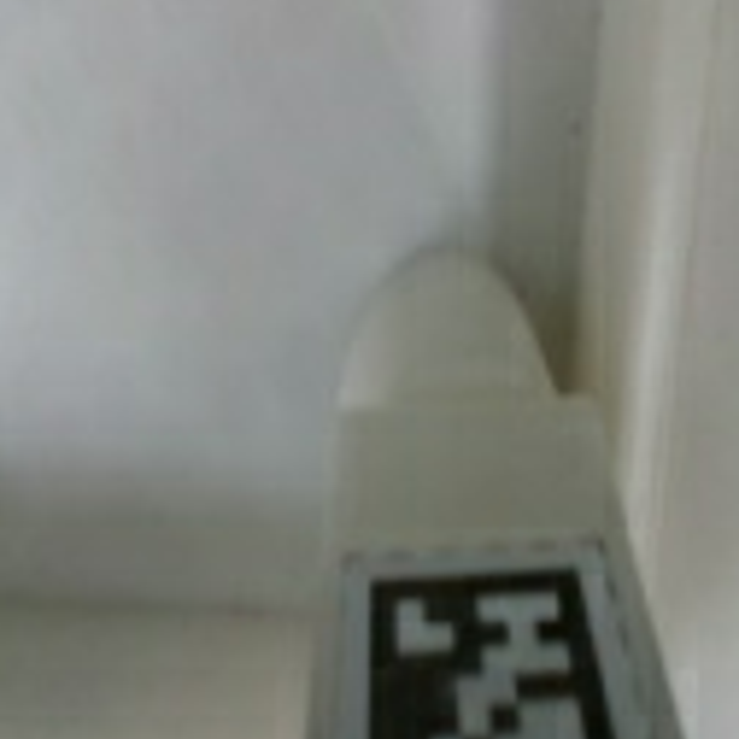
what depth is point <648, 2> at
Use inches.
4.3 in

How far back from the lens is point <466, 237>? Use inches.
5.3 in

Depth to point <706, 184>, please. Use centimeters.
10.7 cm

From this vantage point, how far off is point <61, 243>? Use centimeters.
13.3 cm

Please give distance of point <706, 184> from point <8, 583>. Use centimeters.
10.5 cm

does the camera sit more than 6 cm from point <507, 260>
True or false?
true

